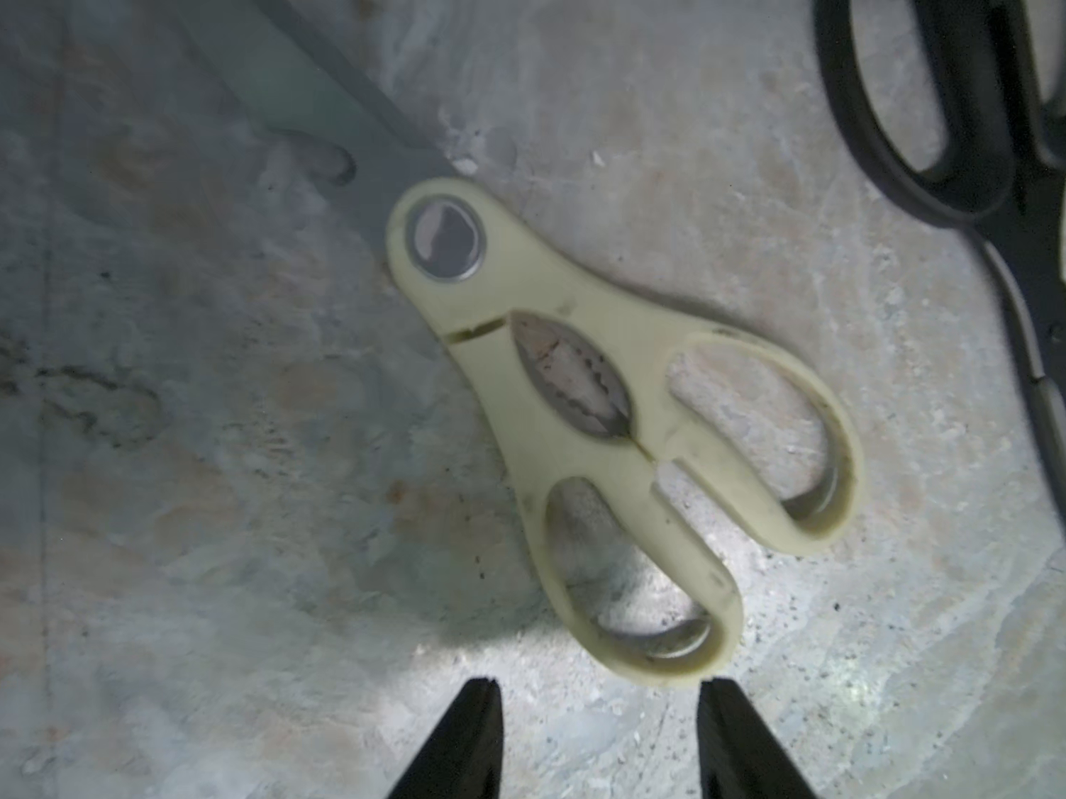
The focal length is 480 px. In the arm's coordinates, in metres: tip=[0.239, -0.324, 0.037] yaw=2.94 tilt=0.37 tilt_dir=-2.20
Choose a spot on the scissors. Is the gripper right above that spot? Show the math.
Scissors: at (994, 187)
Spot straight below the gripper: (584, 637)
Offset right in the picture ~ 0.100 m
Offset up in the picture ~ 0.103 m
Picture right, in the arm's axes = (cos(yaw), sin(yaw)) = (cos(2.94), sin(2.94)) = (-0.980, 0.200)
Picture up, in the arm's axes = (-sin(yaw), cos(yaw)) = (-0.200, -0.980)
Move = offset right * picture right + offset up * picture up = 0.100 * (-0.980, 0.200) + 0.103 * (-0.200, -0.980) = (-0.119, -0.081) m
Goal = tip + move = (0.239, -0.324) + (-0.119, -0.081) = (0.120, -0.405) m
Distance to move = sqrt((-0.119)**2 + (-0.081)**2) = 0.144 m
Lined up (within 0.02 m)? 0.144 >= 0.02, so no
